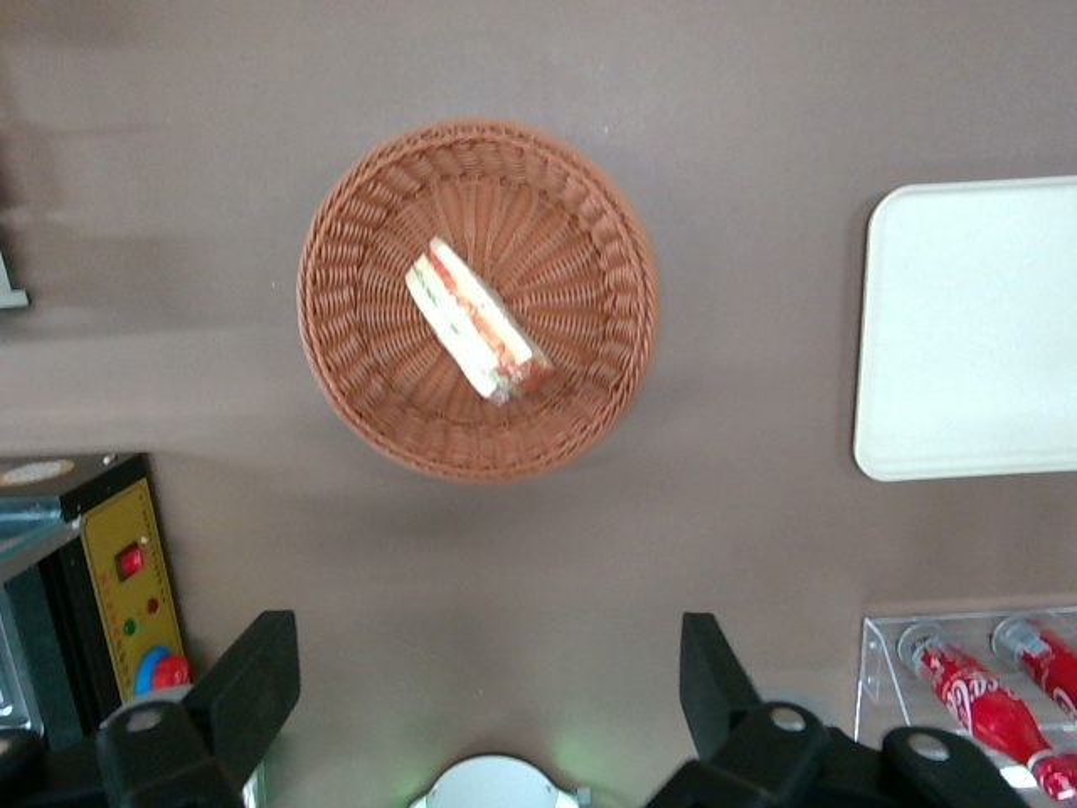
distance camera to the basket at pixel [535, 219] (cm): 56
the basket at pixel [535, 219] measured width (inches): 12
